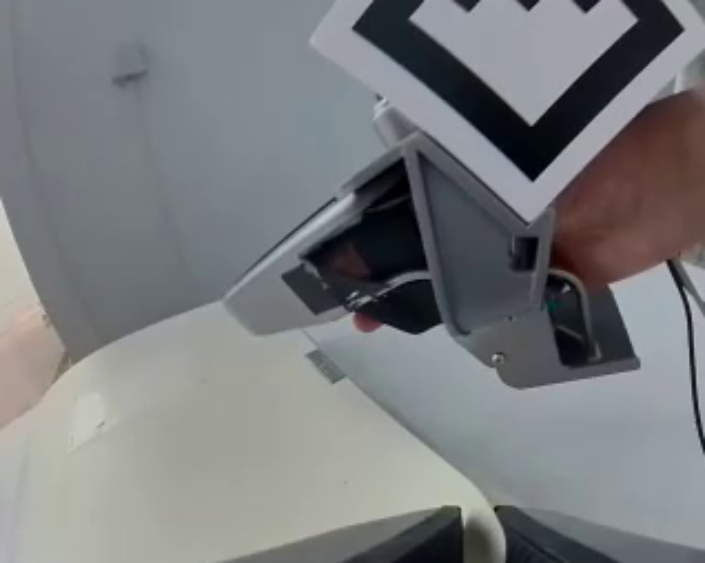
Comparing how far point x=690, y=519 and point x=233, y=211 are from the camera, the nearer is point x=690, y=519.
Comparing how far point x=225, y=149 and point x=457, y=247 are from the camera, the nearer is point x=457, y=247.
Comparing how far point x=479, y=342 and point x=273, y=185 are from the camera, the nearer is point x=479, y=342.
